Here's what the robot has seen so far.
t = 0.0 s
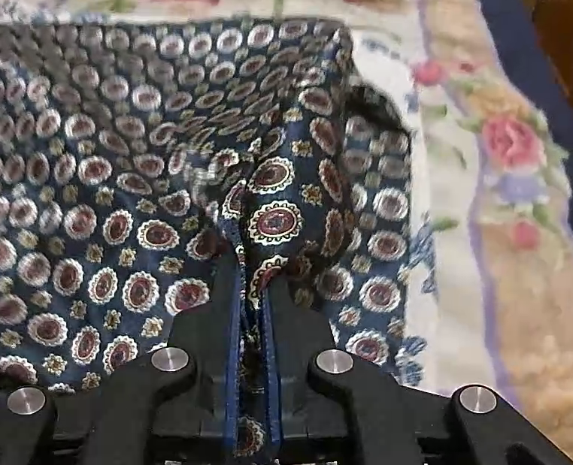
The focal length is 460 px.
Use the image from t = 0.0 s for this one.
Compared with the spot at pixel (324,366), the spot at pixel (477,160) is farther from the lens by 553 mm.
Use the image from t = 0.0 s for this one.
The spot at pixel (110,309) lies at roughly 154 mm from the camera.
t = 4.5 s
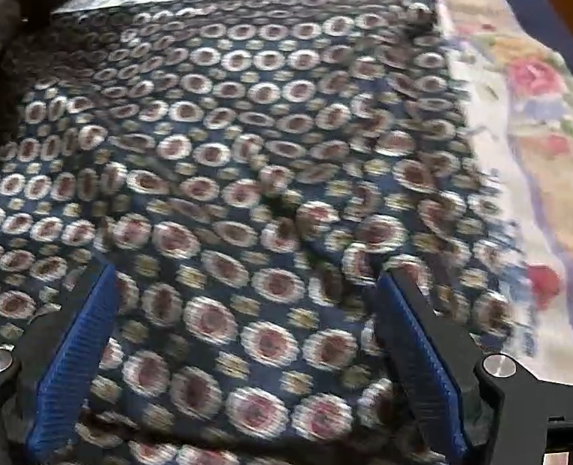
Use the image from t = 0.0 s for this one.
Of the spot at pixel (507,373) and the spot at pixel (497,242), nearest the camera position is the spot at pixel (507,373).
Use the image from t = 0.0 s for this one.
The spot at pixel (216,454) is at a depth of 71 mm.
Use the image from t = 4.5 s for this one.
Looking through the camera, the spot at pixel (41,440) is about 64 mm away.
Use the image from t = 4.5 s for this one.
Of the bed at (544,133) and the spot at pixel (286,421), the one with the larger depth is the bed at (544,133).
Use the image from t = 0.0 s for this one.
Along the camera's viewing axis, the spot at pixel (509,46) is 860 mm out.
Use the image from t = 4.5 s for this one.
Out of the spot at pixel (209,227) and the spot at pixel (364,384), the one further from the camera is the spot at pixel (209,227).
